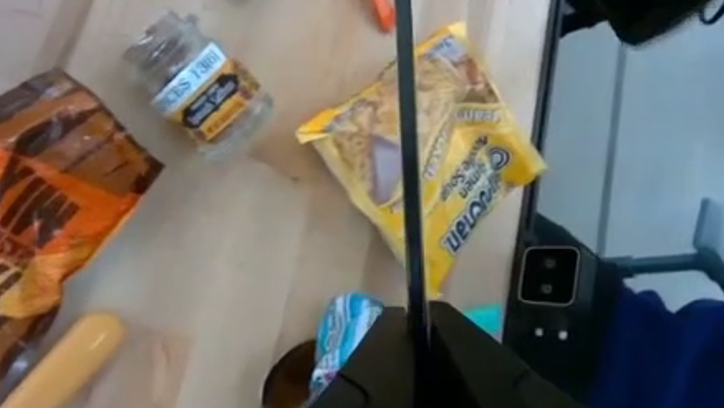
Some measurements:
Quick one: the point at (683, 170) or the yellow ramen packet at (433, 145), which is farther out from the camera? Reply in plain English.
The point at (683, 170) is deeper.

